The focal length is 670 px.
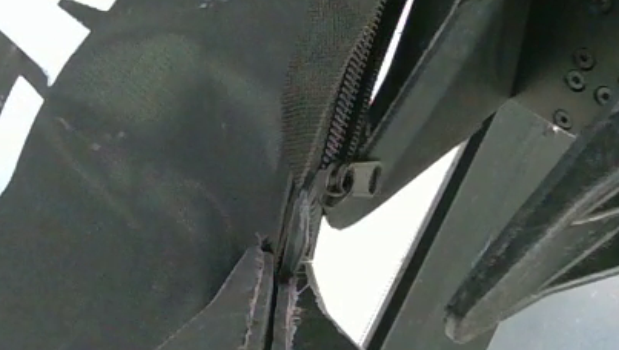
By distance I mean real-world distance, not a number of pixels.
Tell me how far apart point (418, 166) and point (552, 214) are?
0.154 feet

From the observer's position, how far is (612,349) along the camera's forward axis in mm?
767

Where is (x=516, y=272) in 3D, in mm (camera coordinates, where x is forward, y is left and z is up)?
(143, -44, -21)

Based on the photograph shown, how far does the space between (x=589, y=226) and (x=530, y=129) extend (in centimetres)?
42.6

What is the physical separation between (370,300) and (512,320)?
7.82 inches

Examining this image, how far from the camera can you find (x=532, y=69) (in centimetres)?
19.2

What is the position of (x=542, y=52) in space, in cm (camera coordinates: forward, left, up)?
(18.7, -6.5, 3.4)

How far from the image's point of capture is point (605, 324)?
743 millimetres

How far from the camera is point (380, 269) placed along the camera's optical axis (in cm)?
46.6

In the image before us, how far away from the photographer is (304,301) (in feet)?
0.360

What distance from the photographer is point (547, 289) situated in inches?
6.21

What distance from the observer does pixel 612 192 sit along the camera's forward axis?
144mm

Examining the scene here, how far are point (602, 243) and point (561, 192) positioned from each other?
3.4 centimetres

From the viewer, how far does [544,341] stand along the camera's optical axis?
2.129 ft

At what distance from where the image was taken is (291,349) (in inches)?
3.54

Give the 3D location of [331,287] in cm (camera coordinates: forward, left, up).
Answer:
(43.7, -1.4, -7.5)

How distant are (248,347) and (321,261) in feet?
1.110
